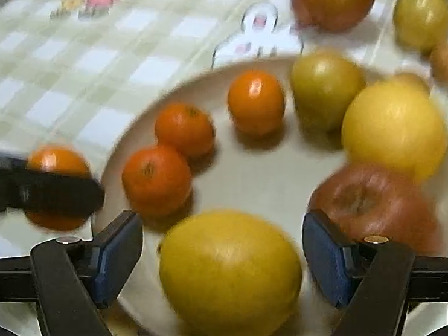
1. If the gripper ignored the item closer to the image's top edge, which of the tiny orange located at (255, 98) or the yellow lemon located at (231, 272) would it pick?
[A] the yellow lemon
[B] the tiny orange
A
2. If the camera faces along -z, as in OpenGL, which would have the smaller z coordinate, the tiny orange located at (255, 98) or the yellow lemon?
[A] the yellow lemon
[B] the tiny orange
B
